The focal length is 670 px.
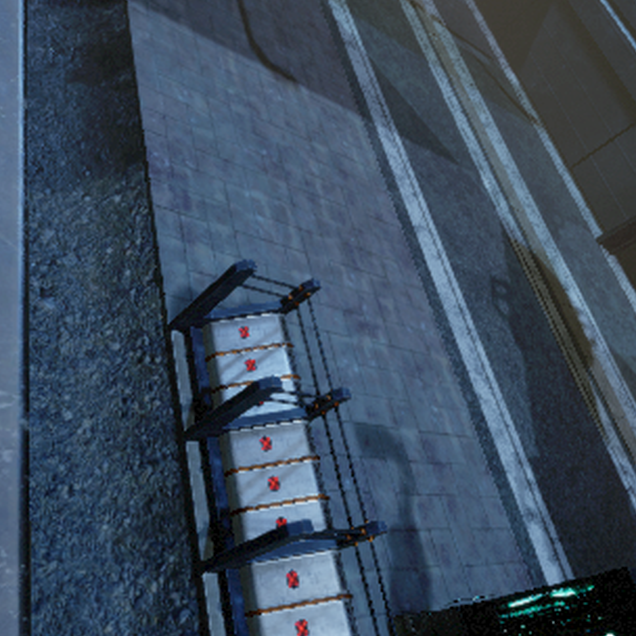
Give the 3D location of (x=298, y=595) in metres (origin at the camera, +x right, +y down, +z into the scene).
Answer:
(-0.20, 2.31, 5.68)

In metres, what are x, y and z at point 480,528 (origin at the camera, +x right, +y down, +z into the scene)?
(1.98, 2.63, 8.81)

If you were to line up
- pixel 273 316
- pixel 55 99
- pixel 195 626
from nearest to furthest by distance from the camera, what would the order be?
pixel 195 626, pixel 273 316, pixel 55 99

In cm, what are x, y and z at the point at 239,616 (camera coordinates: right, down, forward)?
(-68, 248, 561)

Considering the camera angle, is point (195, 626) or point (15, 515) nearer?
point (15, 515)

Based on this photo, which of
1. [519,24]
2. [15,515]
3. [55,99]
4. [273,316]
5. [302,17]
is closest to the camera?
[15,515]

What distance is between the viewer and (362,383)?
8.66 m

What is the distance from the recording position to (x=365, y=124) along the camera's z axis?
12748 millimetres

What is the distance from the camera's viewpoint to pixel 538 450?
10831 millimetres

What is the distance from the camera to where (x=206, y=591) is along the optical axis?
223 inches

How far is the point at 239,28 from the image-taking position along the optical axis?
11345mm

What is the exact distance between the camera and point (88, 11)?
31.5 ft

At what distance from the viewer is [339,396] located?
618 centimetres

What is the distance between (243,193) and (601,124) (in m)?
14.8

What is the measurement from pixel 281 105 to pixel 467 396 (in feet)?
17.9

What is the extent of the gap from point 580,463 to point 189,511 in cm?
772

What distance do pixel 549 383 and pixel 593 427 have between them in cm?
117

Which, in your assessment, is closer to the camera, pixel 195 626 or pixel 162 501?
pixel 195 626

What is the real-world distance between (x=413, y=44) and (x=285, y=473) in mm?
14023

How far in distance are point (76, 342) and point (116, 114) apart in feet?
11.0

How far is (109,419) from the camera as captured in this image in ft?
21.6

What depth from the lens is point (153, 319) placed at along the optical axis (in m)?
7.03

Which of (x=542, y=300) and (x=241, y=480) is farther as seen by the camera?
(x=542, y=300)
